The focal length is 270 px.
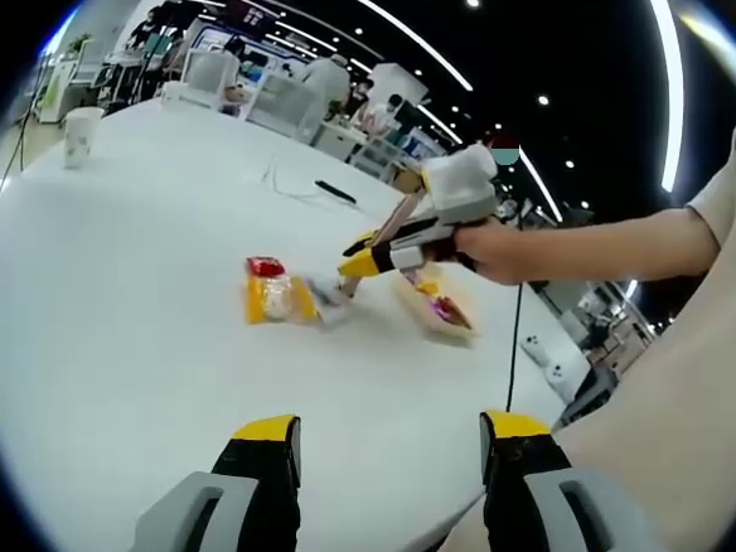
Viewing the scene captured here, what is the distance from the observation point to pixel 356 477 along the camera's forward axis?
6.55 inches

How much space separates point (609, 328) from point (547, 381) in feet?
16.071

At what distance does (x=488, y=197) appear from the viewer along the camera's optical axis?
239mm

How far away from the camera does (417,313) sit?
1.364ft

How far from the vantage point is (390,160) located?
3.104m

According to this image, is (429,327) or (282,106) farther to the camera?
(282,106)

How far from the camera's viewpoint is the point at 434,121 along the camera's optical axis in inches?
194.48

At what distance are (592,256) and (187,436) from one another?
396mm

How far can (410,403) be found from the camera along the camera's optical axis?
0.861 feet

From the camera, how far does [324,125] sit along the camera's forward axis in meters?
2.529

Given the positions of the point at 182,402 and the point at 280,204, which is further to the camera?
the point at 280,204

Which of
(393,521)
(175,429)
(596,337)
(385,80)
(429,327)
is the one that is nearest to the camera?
(175,429)

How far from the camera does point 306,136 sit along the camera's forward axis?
1.946 metres

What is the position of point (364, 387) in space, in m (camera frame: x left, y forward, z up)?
(0.004, 0.249, -0.110)

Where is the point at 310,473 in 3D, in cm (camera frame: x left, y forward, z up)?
(4.5, 15.2, -14.2)

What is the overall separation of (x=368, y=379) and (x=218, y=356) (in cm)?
15.0

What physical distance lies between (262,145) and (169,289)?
2.090 ft

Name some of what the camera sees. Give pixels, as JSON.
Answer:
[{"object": "white round table", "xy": [116, 298]}]
